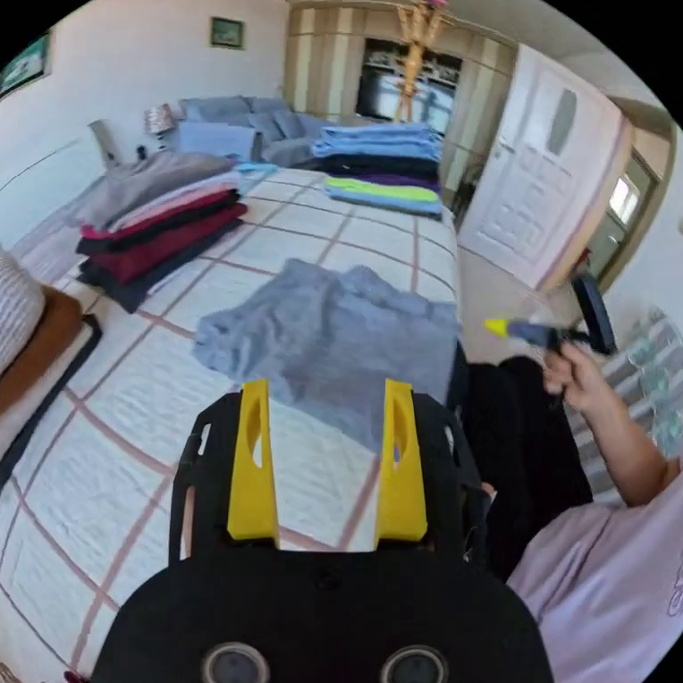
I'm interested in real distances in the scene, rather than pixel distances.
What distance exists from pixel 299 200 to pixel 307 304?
576 millimetres

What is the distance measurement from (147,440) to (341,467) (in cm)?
26.2

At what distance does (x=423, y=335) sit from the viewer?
44.0 centimetres

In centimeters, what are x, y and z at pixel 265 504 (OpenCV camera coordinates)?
(-2.1, 4.7, 6.0)

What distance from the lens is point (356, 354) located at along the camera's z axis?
381mm

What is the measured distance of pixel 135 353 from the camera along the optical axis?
33.0cm

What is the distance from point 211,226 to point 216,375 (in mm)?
377

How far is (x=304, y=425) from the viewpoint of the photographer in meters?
0.30

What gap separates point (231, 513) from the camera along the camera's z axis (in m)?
0.06

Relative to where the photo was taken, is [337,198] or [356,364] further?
[337,198]

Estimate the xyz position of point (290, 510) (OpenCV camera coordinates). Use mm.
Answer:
(-54, 186, 231)

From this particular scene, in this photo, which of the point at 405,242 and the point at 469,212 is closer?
the point at 405,242

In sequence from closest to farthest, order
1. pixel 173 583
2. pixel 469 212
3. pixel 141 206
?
1. pixel 173 583
2. pixel 141 206
3. pixel 469 212

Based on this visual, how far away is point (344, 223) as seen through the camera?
2.347ft

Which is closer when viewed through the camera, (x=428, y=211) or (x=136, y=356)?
(x=136, y=356)

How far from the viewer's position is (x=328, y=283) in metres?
0.48

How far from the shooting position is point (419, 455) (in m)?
0.08

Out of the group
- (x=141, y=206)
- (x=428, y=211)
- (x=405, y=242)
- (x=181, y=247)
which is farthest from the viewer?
(x=428, y=211)

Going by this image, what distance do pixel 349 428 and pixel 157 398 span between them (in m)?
0.28

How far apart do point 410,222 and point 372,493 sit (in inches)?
32.80

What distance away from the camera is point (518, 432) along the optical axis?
1.287ft

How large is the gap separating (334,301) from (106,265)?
1.623 feet

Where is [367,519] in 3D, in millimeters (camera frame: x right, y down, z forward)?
(35, 201, 238)
